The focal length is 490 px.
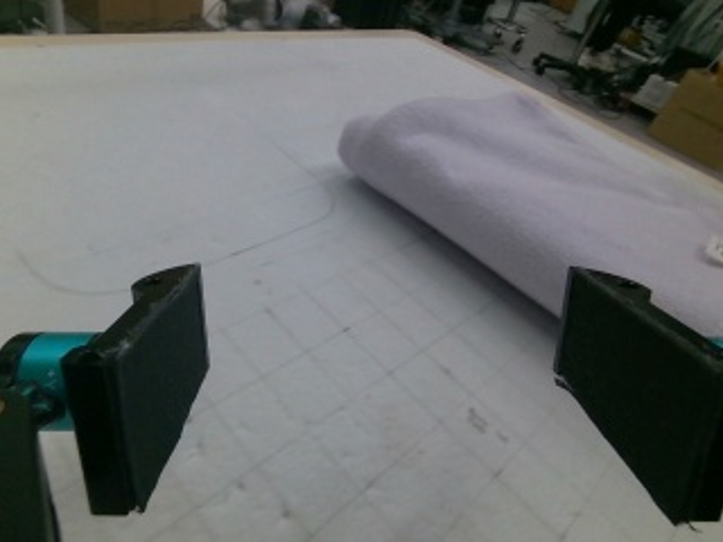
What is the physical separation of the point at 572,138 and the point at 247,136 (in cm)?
21.0

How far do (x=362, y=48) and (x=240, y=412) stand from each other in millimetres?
425

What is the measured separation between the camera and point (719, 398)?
65mm

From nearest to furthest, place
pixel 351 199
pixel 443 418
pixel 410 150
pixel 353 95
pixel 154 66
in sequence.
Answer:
pixel 443 418
pixel 410 150
pixel 351 199
pixel 154 66
pixel 353 95

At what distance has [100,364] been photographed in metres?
0.061

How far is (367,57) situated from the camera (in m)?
0.458

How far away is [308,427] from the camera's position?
0.152 metres

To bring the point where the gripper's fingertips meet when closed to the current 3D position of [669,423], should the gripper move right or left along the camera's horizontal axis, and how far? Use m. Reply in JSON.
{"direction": "right", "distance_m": 0.041}

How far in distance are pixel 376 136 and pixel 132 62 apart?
0.640ft

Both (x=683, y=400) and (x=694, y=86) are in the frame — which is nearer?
(x=683, y=400)

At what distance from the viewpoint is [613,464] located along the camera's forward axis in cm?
17.4

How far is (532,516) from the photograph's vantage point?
0.151m

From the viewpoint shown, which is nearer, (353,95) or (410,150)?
(410,150)

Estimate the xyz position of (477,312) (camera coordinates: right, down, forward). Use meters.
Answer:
(0.050, 0.018, 0.217)

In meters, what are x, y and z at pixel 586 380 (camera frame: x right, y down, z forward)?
(0.041, 0.020, 0.093)

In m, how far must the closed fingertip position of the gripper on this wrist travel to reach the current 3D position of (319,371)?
0.065

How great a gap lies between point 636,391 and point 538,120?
0.924 ft

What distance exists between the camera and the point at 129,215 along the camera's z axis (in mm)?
203

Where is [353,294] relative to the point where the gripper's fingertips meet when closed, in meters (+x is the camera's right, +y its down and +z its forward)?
(-0.007, 0.002, 0.090)

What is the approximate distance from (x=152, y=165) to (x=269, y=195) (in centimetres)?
5.9

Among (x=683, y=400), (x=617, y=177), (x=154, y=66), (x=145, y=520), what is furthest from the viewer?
(x=154, y=66)

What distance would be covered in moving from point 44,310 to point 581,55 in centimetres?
398.6

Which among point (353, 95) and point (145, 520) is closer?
point (145, 520)

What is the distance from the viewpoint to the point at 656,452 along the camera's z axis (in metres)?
0.075

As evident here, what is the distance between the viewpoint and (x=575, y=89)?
324.2cm

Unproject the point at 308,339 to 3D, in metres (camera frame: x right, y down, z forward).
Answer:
(-0.020, 0.025, 0.179)

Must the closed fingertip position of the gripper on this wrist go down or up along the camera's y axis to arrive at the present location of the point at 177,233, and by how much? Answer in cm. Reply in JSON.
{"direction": "up", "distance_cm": 2.3}
